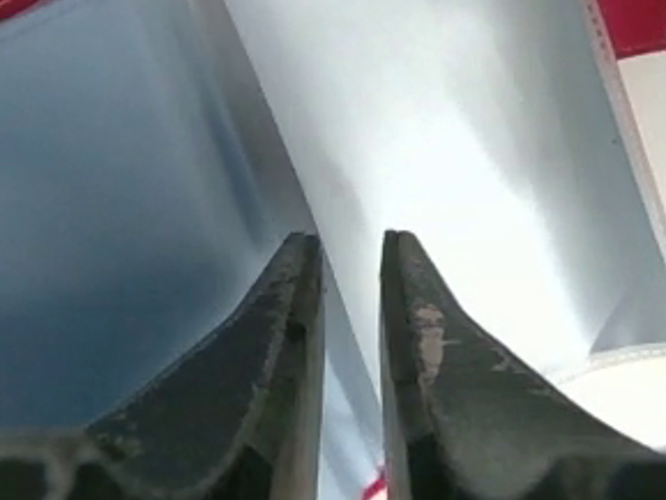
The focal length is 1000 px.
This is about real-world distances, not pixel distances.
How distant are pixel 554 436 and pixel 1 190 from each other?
0.245 feet

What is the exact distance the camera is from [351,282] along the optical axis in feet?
0.527

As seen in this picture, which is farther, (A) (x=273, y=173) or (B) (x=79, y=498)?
(A) (x=273, y=173)

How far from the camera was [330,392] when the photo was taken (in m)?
0.161

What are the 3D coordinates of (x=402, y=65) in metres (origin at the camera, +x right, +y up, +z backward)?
(0.011, 0.029, -0.155)

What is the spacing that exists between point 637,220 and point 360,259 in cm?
4.7

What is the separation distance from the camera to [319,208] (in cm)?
15.6

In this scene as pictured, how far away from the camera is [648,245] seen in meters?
0.167

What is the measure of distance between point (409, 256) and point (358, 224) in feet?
0.096

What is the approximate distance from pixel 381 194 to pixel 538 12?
1.53 inches

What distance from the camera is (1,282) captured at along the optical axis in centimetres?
12.3

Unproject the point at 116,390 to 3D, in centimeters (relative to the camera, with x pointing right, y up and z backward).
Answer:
(-2.8, -1.8, -13.5)

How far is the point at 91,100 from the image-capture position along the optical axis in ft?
0.414

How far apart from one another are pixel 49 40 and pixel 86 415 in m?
0.048

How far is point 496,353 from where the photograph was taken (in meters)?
0.099

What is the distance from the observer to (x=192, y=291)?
0.459ft

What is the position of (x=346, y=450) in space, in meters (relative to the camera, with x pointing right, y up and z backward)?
(0.002, -0.031, -0.163)

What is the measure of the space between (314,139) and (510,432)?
8.3 centimetres

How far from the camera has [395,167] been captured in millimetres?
158
